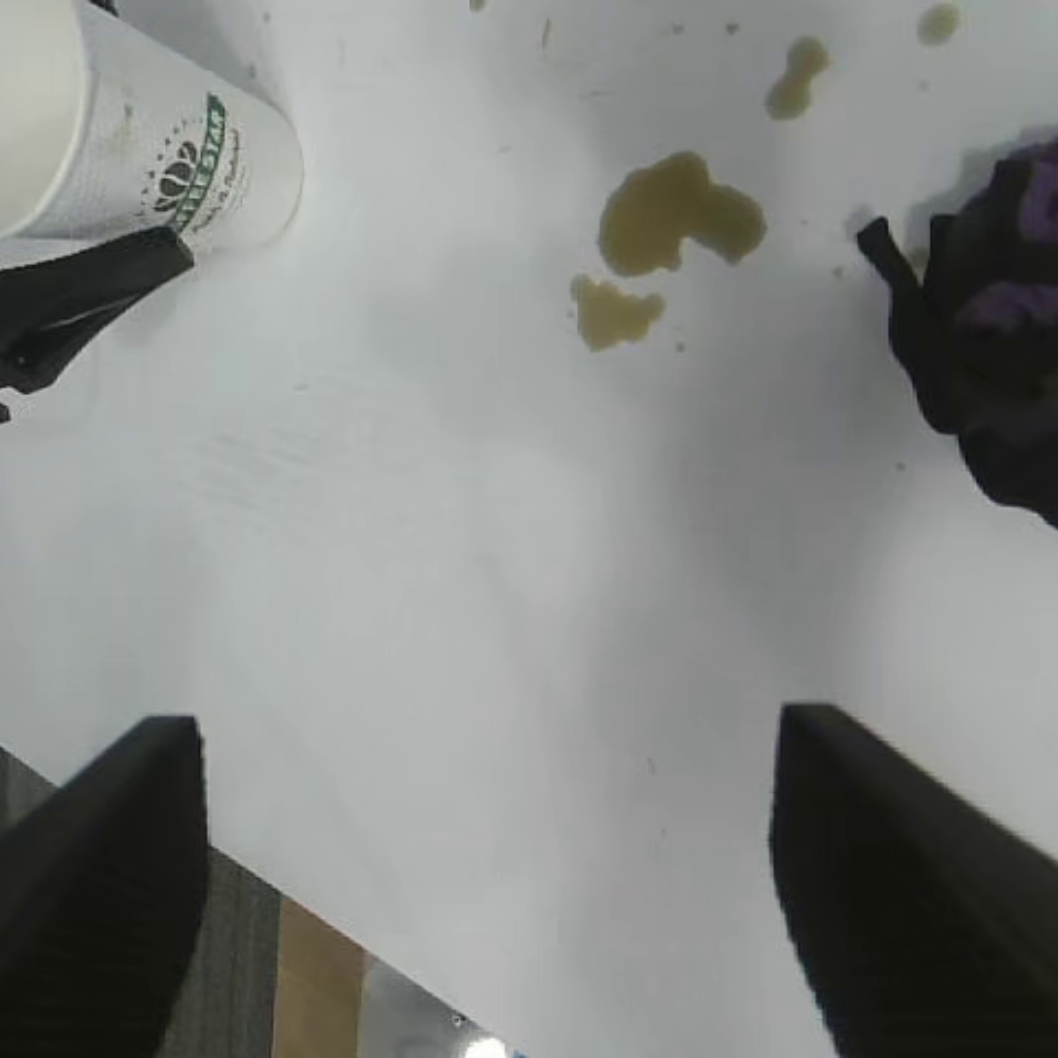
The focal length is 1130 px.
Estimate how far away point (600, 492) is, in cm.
36.0
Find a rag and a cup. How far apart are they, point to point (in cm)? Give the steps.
Rag: pixel (1052, 375), depth ≈ 22.7 cm
Cup: pixel (84, 133), depth ≈ 31.8 cm
Difference in the image plane ≈ 23.6 cm
Depth difference = 31.8 - 22.7 = 9.1 cm
Distance = √(difference in the image plane² + depth difference²) = √(23.6² + 9.1²) = 25.3 cm
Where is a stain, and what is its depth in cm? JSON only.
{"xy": [679, 214], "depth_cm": 33.7}
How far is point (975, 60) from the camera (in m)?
0.286
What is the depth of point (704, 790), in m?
0.344
